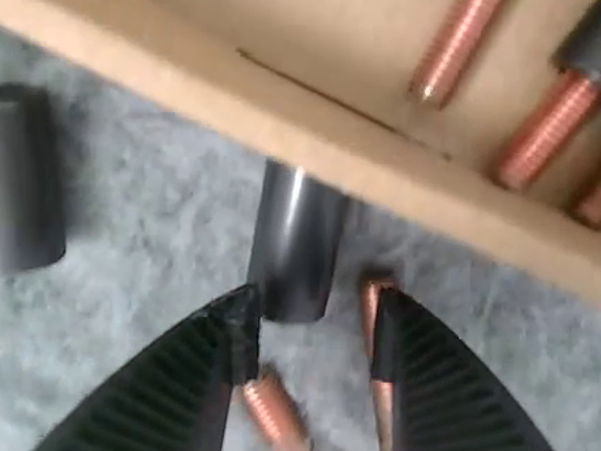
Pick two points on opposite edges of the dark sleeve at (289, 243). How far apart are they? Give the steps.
Actual span ~ 1.9 cm
Endpoints: (252, 237), (337, 251)
Apparent span = sqrt((337 - 252)**2 + (251 - 237)**2) = 86 px
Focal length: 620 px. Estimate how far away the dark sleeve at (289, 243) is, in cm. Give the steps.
Distance from the camera = focal length * actual span / apparent span = 620 * 1.9 / 86 = 13.7 cm
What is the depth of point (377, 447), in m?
0.16
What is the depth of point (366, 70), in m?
0.14
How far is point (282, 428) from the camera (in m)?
0.15
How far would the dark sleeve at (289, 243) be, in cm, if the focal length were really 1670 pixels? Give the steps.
Distance from the camera = focal length * actual span / apparent span = 1670 * 1.9 / 86 = 36.9 cm
